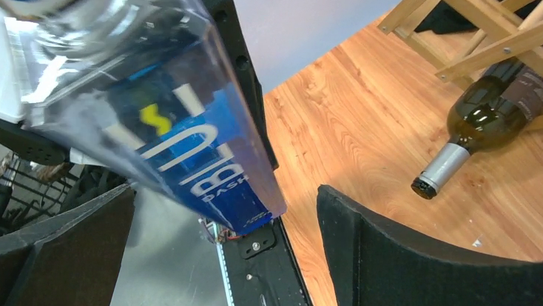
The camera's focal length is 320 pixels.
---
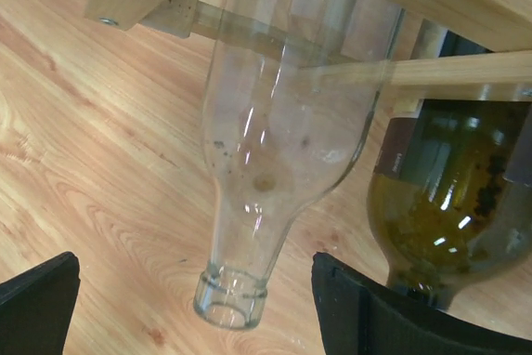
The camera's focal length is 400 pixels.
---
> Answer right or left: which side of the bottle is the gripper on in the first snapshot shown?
left
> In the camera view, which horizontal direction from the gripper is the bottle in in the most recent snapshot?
right
